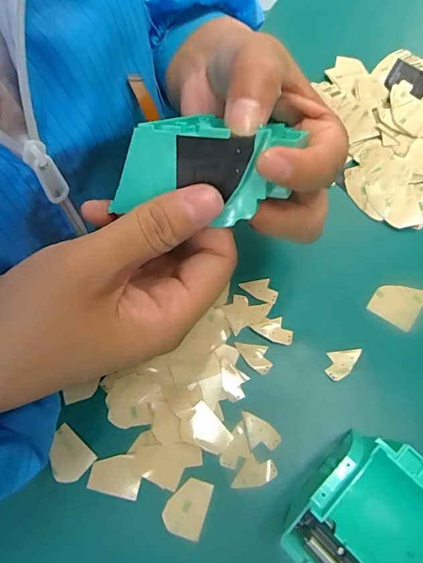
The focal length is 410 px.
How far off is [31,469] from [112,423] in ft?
0.232

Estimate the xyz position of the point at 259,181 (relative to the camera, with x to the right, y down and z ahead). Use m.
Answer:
(0.019, -0.040, 0.164)

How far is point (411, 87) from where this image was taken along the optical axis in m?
0.311

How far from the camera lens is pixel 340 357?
10.12 inches

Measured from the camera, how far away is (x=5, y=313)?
14.4 cm

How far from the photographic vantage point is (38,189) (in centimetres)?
17.9

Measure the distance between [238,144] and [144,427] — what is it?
17.4 centimetres

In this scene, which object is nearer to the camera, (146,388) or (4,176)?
(4,176)

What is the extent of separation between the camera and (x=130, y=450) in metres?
0.241

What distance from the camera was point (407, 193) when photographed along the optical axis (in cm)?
28.9

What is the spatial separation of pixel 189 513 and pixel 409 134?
296 mm

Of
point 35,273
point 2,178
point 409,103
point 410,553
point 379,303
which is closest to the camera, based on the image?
point 35,273

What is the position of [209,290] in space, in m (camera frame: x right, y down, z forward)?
(-0.001, 0.004, 0.175)

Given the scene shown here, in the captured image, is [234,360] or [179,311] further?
[234,360]

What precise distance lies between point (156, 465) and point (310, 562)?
0.093 meters

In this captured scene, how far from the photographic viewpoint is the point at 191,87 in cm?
23.3

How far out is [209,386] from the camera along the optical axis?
0.251m

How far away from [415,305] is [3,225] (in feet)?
0.804

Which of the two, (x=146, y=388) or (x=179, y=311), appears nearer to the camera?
(x=179, y=311)

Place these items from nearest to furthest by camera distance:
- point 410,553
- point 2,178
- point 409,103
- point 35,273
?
point 35,273 → point 2,178 → point 410,553 → point 409,103

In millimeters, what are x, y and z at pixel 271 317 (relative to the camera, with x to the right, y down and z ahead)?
(39, 24, 268)

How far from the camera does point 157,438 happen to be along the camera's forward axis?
0.790 feet
